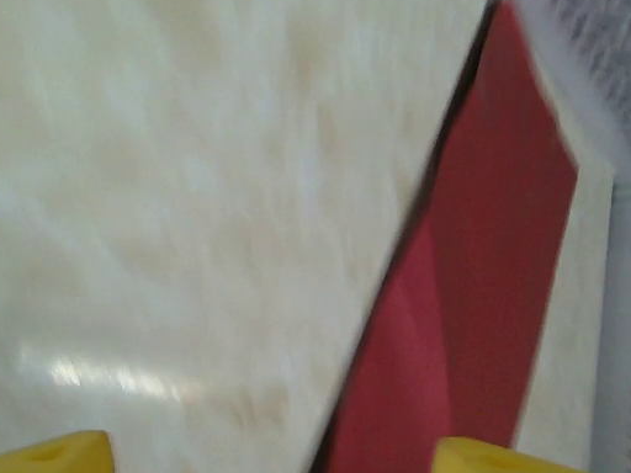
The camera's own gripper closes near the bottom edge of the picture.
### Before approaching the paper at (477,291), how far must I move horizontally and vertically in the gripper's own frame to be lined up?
right: 186mm, down: 130mm

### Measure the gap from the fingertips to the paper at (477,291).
398mm

